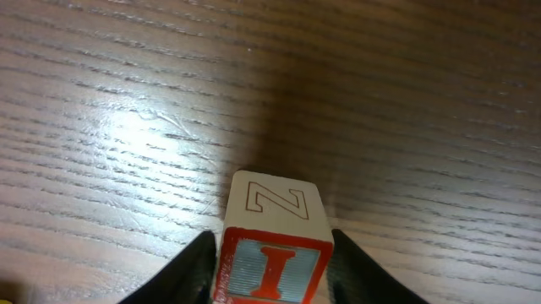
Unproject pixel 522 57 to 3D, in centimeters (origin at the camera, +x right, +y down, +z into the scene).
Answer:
(7.8, -2.9, 8.3)

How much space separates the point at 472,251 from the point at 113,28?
15.7 cm

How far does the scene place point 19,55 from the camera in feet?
0.263

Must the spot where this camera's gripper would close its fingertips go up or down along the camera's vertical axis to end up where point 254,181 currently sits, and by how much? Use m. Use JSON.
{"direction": "up", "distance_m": 0.025}

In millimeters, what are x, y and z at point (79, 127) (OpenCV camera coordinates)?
(-62, -8, 90)

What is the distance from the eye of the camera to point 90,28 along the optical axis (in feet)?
0.254

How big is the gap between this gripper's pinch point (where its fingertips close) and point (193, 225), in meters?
0.032

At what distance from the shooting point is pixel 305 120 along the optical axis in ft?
0.296

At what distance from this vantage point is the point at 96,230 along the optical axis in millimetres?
107

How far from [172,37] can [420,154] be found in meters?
0.090

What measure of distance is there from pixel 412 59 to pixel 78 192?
12.3cm

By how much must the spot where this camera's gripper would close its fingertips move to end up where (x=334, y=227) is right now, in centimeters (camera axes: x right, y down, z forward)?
(2.6, -0.4, 1.4)

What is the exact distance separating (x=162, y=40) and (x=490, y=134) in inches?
4.37

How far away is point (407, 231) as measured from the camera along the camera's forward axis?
0.110m

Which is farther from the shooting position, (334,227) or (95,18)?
(334,227)

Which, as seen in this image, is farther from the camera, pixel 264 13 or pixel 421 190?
pixel 421 190

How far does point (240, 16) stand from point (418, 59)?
55mm

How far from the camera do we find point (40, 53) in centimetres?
8.0

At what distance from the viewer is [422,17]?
78mm

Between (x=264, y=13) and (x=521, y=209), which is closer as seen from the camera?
(x=264, y=13)

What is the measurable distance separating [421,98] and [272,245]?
6.6 centimetres

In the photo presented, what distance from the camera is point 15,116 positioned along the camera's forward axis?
0.287 ft

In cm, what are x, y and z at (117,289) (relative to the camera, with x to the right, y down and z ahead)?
(-6.7, 6.1, 12.0)

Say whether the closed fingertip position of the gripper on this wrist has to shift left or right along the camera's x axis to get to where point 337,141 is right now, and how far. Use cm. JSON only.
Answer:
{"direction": "right", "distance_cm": 2.4}

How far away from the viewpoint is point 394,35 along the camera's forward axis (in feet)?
0.262
